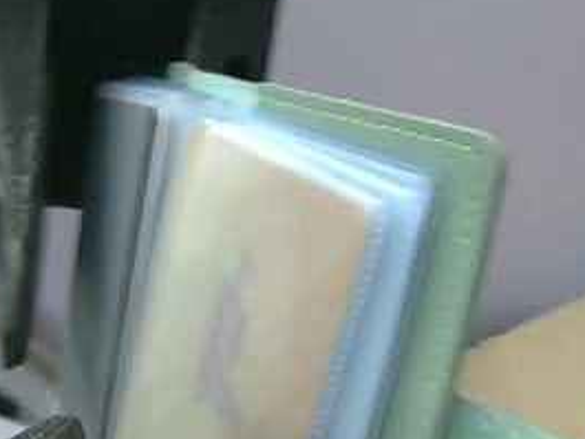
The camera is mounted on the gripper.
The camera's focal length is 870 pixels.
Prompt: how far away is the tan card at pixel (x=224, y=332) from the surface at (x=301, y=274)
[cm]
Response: around 2.5 cm

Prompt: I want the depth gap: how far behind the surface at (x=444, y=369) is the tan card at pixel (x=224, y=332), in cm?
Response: around 3.6 cm

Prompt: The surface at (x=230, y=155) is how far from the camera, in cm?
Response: around 16.8 cm

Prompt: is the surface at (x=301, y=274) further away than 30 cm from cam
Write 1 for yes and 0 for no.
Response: 0

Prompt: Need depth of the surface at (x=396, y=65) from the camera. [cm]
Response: around 64.2 cm

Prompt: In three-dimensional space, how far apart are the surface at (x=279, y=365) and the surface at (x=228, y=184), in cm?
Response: around 3.7 cm

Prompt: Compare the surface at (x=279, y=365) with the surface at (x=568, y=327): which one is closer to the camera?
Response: the surface at (x=279, y=365)

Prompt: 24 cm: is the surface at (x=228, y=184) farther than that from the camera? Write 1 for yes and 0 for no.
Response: 0

